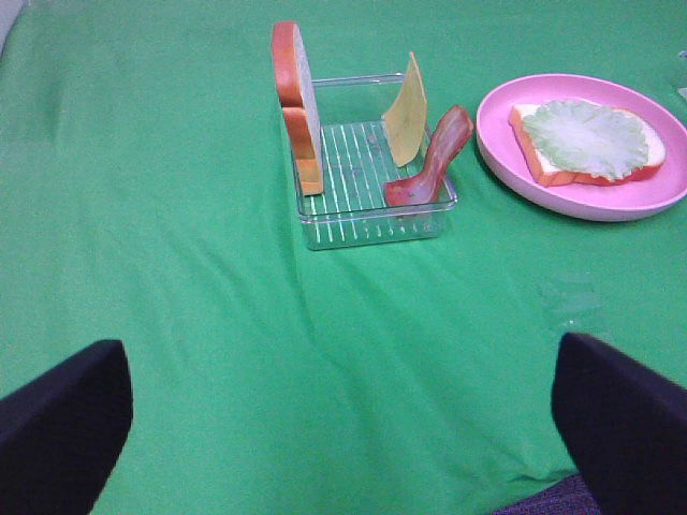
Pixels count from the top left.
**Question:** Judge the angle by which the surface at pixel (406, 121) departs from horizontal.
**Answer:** 75 deg

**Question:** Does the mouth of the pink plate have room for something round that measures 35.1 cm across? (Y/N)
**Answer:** N

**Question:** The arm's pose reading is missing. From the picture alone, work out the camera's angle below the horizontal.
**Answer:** 52 deg

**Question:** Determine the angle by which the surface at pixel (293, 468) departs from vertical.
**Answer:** 90 deg

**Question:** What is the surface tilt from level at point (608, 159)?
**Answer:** 7 deg

